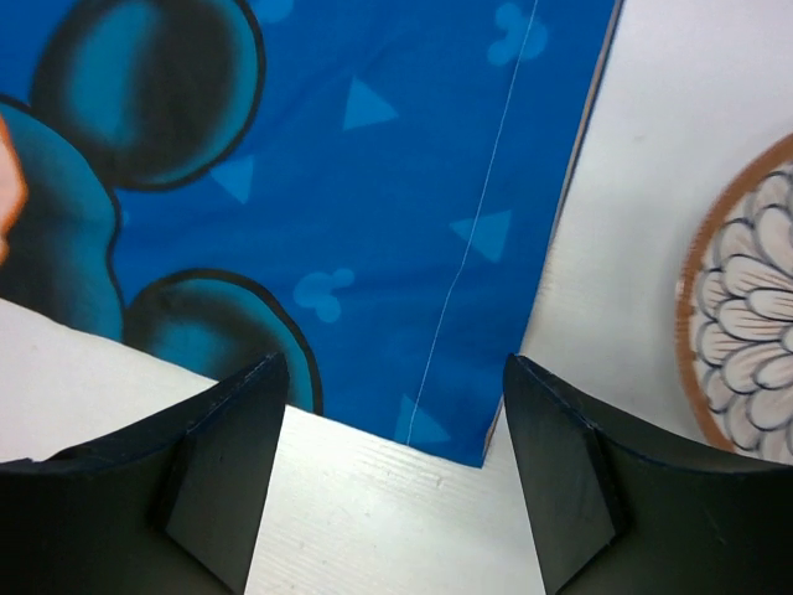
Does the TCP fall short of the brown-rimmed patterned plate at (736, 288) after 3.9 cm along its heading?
yes
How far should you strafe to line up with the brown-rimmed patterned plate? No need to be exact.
17 cm to the right
